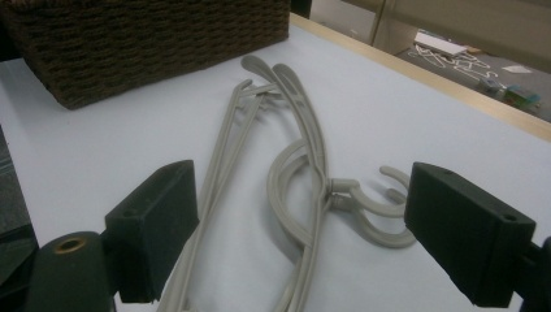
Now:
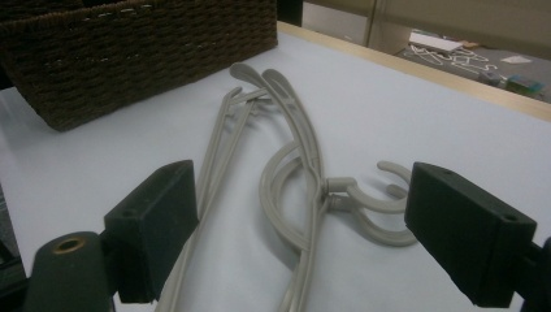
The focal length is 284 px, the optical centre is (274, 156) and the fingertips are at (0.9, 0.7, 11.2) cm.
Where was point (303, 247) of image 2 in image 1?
[306, 243]
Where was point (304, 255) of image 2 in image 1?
[307, 251]
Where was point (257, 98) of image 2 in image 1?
[267, 92]
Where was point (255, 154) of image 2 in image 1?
[263, 147]
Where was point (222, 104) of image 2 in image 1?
[233, 96]
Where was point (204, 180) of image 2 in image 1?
[214, 170]
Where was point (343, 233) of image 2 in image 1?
[344, 232]
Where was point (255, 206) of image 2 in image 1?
[261, 199]
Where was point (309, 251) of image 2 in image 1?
[312, 247]
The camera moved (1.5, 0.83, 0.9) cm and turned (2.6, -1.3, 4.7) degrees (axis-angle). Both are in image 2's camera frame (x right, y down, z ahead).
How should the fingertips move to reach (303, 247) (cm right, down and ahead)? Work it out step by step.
Match in image 1: (306, 243)
Lens distortion: small
Without the rotation = (306, 243) rotated by (-2.6, 1.3, -4.7) degrees = (321, 254)
Shift in x = 321 − 303 = 18 px
Pixels from centre = 321 − 274 = 47 px
Depth = (focal length × move right − pixels from centre × move ahead) / shift = (284 × 1.5 − 47 × 0.9) / 18 = (426 − 42.3) / 18 = 383.7 / 18 = 21.3 cm
Right of the camera = (x − centre x) × depth / focal length = (303 − 274) × 21.3 / 284 = 2.2 cm
Down from the camera = (y − centre y) × depth / focal length = (247 − 156) × 21.3 / 284 = 6.8 cm
Offset = (right, down, depth) − fingertips = (2.2, 6.8, 21.3) − (0.9, 0.7, 11.2) = (1.3, 6.1, 10.1) cm
Is that point where the fingertips would close? no
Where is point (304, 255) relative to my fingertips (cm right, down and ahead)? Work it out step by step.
Match in image 1: (307, 251)
Lens distortion: small
Without the rotation = (307, 251) rotated by (-2.6, 1.3, -4.7) degrees = (323, 263)
Shift in x = 323 − 304 = 19 px
Pixels from centre = 323 − 274 = 49 px
Depth = (focal length × move right − pixels from centre × move ahead) / shift = (284 × 1.5 − 49 × 0.9) / 19 = (426 − 44.1) / 19 = 381.9 / 19 = 20.1 cm
Right of the camera = (x − centre x) × depth / focal length = (304 − 274) × 20.1 / 284 = 2.1 cm
Down from the camera = (y − centre y) × depth / focal length = (255 − 156) × 20.1 / 284 = 7.0 cm
Offset = (right, down, depth) − fingertips = (2.1, 7.0, 20.1) − (0.9, 0.7, 11.2) = (1.2, 6.3, 8.9) cm
Is that point where the fingertips would close? no
